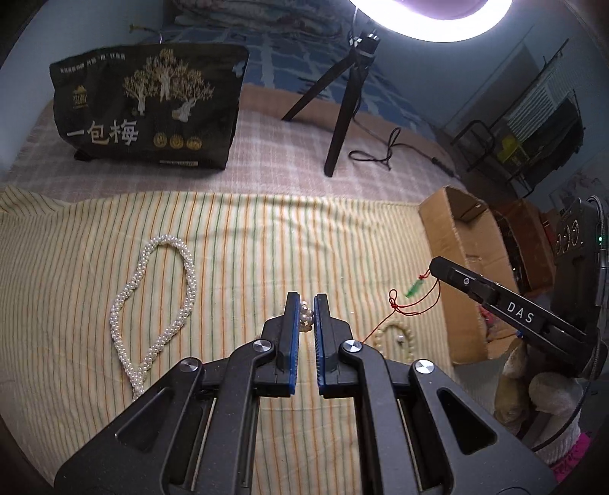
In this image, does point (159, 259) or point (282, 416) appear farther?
point (159, 259)

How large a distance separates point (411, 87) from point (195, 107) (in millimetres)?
1861

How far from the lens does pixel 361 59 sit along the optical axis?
21.4cm

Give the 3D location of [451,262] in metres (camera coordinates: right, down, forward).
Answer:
(0.124, 0.019, 0.170)

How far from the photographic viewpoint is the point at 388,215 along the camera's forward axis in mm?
316

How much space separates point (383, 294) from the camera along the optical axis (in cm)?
25.3

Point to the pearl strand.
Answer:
(305, 316)

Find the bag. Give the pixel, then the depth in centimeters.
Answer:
[148,110], 16.6 centimeters

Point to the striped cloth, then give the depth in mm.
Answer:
(243,235), 224 mm

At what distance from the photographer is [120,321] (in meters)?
0.144

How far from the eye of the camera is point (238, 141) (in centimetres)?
28.6

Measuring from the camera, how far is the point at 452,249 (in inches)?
10.44

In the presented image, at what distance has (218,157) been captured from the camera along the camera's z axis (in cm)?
23.4

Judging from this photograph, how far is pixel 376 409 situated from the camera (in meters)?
0.048

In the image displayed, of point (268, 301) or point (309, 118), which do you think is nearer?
point (268, 301)

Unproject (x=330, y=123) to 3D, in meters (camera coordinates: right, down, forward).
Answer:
(0.046, -0.211, 0.386)

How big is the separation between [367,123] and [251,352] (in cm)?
48.2

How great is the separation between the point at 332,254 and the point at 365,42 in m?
0.260

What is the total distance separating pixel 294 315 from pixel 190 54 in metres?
0.211

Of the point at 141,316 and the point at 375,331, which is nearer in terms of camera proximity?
the point at 141,316
